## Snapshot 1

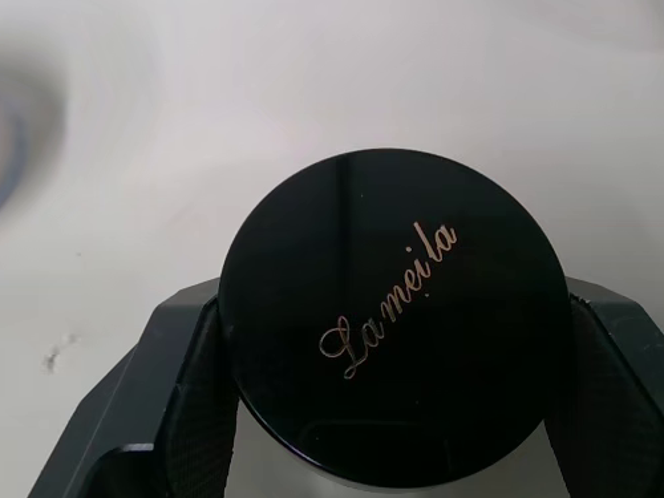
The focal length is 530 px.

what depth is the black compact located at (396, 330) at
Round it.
7 centimeters
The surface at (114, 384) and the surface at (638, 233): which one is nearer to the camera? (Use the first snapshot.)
the surface at (114, 384)
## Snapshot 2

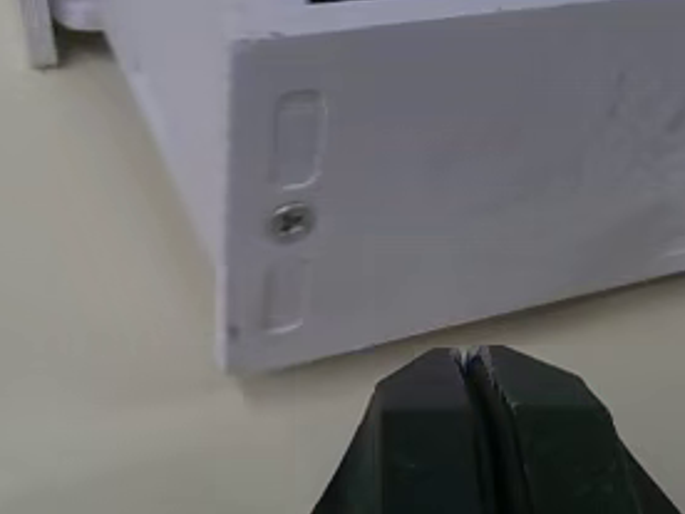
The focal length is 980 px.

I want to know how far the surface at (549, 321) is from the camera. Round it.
15 centimeters
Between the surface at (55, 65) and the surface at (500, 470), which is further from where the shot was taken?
the surface at (55, 65)
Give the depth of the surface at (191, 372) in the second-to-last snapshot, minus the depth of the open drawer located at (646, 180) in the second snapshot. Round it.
-7 centimeters
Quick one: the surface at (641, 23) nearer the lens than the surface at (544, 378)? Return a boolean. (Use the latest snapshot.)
false
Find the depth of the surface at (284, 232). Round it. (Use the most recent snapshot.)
11 centimeters
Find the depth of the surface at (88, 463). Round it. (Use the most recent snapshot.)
13 centimeters
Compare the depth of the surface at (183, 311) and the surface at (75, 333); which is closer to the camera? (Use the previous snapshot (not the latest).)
the surface at (183, 311)
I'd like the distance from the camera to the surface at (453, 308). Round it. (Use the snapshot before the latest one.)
7 centimeters
